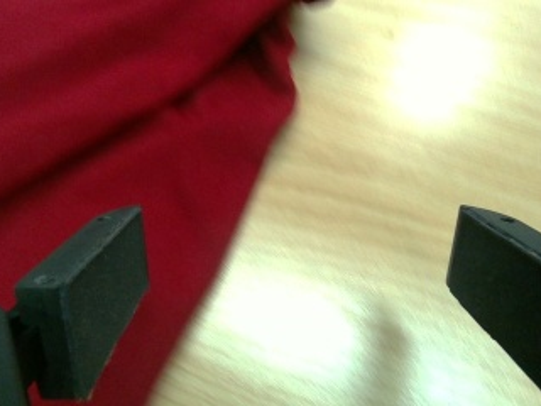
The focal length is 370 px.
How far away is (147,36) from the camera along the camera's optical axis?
175mm

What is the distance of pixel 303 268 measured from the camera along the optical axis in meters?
0.135

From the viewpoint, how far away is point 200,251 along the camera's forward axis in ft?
0.445

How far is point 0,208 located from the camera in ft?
0.419

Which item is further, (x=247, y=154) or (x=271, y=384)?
(x=247, y=154)

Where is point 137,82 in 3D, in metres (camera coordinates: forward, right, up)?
(0.165, -0.060, 0.055)

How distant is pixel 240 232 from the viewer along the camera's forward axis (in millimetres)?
141

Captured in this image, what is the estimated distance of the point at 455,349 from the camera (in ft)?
0.398

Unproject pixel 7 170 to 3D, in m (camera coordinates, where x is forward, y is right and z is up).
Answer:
(0.131, -0.095, 0.012)

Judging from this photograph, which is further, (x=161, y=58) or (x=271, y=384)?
(x=161, y=58)

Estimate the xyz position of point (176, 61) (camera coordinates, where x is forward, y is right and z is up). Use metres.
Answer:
(0.174, -0.045, 0.067)

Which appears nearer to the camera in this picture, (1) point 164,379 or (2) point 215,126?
(1) point 164,379

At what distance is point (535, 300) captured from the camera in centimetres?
7.0

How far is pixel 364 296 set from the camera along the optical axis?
0.130 metres

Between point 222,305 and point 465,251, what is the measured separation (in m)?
0.078

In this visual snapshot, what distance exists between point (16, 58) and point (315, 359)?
18.3 centimetres

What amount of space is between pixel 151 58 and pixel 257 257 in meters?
0.110

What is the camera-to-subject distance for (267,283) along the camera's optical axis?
0.132m

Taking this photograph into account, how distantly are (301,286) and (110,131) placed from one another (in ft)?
0.336

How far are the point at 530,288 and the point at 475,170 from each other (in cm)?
10.0

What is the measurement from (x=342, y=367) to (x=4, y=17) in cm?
22.8
